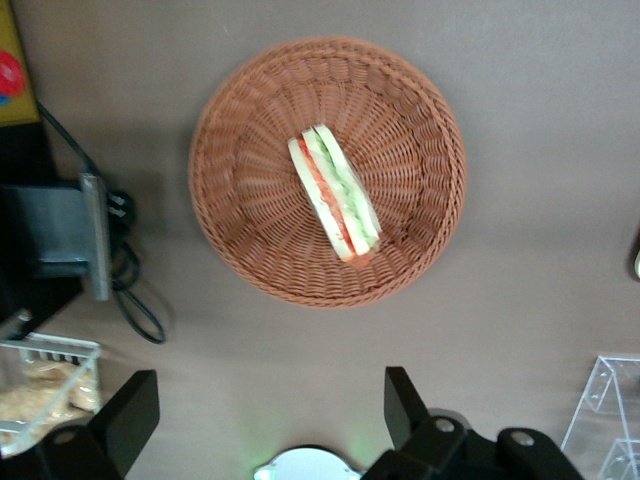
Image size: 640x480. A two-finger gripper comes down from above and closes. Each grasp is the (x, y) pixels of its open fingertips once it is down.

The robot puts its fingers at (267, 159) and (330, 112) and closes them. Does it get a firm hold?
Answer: No

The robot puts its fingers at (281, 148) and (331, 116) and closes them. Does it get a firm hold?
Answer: No

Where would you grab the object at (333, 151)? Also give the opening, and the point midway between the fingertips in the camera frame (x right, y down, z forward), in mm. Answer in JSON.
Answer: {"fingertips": [[314, 246], [384, 196]], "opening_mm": 84, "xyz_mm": [24, -22, 373]}

